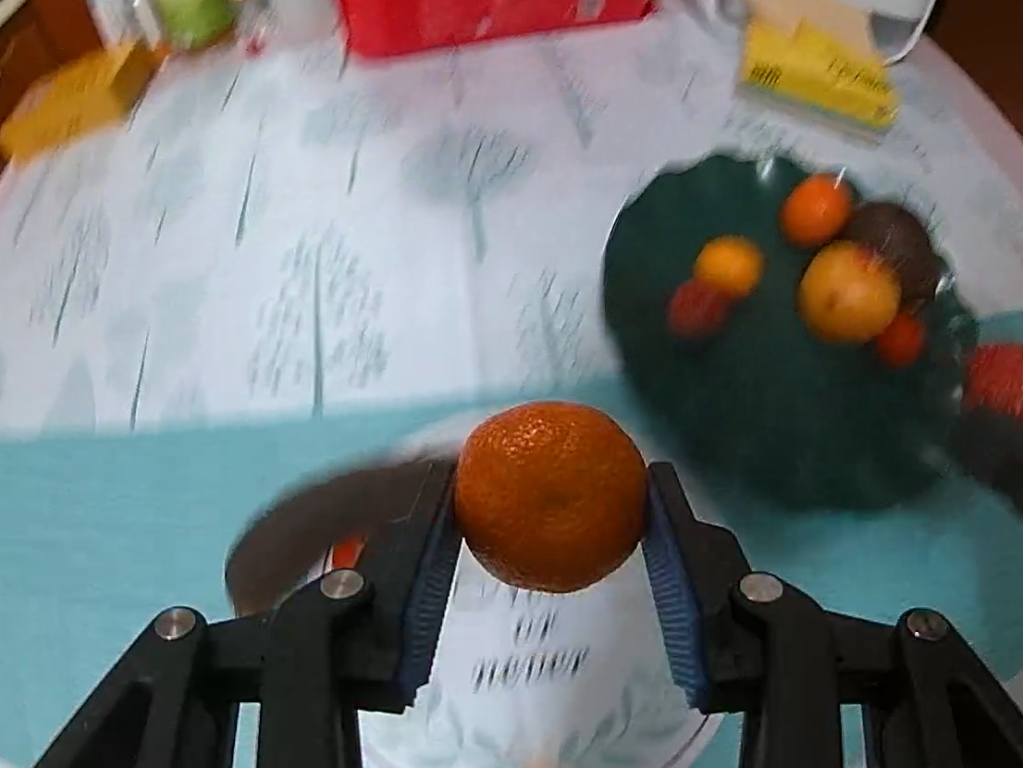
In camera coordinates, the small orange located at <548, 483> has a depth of 9.9 cm.
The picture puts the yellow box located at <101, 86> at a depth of 39.1 cm.
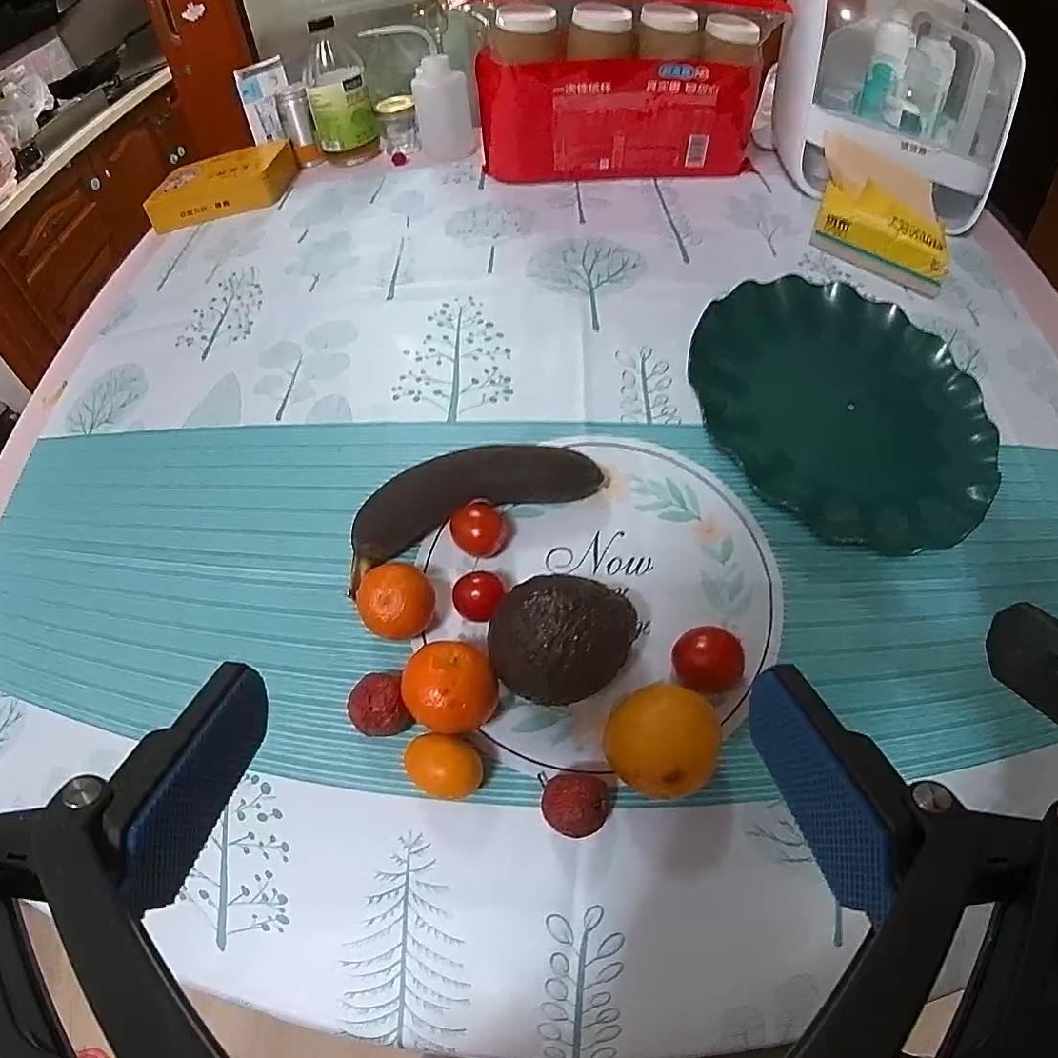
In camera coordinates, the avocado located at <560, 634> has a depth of 23.9 cm.
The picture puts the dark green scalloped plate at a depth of 34.7 cm.
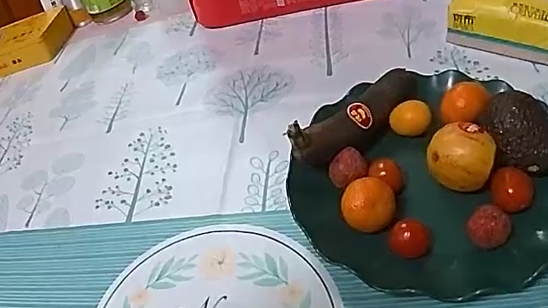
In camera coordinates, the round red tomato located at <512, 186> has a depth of 35.8 cm.
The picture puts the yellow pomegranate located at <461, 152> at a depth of 35.2 cm.
